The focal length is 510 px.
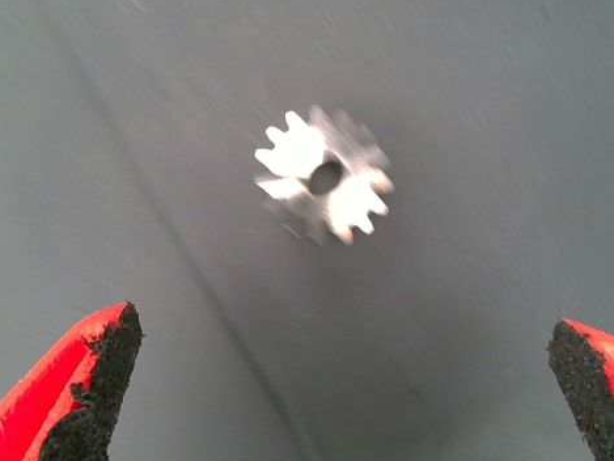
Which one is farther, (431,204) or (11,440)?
(431,204)

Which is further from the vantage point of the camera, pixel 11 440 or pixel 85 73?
pixel 85 73

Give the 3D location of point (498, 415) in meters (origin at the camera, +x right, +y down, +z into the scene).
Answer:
(0.073, 0.071, 0.199)

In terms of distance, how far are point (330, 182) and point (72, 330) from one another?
117 millimetres

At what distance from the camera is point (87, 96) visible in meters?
0.177

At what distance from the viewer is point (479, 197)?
19.1 centimetres

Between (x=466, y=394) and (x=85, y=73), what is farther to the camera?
(x=466, y=394)

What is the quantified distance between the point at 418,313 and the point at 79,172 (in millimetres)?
134

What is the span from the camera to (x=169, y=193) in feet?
0.598

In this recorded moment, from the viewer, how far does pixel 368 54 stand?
0.598 ft

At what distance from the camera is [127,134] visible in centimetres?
17.9

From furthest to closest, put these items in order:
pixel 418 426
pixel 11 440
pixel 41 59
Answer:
pixel 418 426 → pixel 41 59 → pixel 11 440

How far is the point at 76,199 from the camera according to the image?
7.10 inches

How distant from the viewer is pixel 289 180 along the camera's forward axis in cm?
18.5

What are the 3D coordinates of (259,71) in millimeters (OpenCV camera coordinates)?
(-17, -57, 180)

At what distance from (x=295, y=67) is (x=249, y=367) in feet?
0.364

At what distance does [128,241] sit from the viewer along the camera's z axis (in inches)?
7.21

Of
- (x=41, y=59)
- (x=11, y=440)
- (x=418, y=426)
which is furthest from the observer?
(x=418, y=426)

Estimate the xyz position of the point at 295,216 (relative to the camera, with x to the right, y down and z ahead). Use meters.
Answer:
(-0.004, -0.005, 0.186)

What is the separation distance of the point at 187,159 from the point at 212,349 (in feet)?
0.229

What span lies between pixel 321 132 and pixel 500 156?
68 millimetres

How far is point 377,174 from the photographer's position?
0.612ft

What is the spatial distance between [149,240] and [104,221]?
0.058 feet
